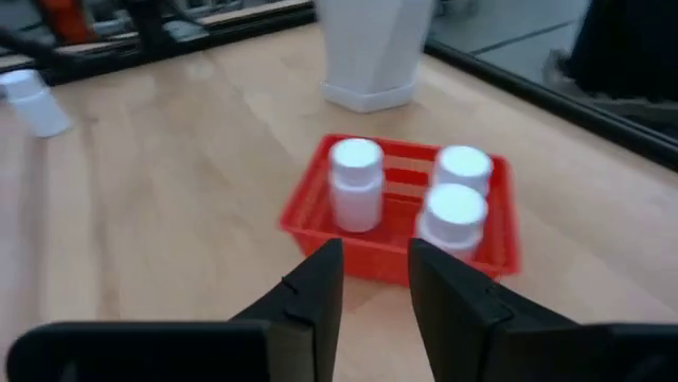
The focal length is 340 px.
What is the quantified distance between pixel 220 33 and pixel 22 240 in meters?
0.454

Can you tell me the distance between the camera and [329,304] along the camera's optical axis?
0.073 metres

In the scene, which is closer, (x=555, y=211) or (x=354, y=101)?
(x=555, y=211)

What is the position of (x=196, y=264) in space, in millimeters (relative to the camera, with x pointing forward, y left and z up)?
(276, 117, -59)

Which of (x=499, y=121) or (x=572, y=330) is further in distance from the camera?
(x=499, y=121)

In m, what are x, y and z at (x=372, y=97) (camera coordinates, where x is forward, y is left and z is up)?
(0.417, -0.039, 0.116)

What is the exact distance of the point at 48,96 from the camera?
0.401 meters

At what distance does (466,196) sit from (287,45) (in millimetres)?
510

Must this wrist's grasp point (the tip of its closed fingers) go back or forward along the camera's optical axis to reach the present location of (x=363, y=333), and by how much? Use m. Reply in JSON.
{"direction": "forward", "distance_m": 0.122}

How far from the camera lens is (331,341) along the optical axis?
78mm

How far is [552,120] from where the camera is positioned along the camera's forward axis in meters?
0.409

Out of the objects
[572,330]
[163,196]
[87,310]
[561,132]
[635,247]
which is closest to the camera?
[572,330]

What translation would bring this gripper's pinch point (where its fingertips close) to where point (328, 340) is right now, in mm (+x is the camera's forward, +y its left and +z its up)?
(-35, 13, -14)

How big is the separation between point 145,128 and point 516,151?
0.440 meters

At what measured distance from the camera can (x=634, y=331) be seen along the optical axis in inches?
1.35

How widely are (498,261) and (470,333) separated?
0.170 meters

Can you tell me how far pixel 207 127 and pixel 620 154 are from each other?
1.538ft

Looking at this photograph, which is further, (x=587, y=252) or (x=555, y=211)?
(x=555, y=211)

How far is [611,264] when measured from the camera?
26.4 cm

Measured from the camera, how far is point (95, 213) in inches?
12.68

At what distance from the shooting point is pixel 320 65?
21.45 inches

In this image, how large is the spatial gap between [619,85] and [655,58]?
0.160 m

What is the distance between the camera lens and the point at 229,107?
1.500 ft

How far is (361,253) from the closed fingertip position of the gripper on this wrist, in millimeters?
121

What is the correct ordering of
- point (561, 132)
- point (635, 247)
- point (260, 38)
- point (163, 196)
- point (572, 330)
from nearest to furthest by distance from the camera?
1. point (572, 330)
2. point (635, 247)
3. point (163, 196)
4. point (561, 132)
5. point (260, 38)

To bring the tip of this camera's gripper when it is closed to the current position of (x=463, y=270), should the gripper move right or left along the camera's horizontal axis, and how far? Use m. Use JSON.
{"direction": "right", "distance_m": 0.018}

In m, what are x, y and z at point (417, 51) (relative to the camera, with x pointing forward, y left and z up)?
(0.395, -0.090, 0.163)
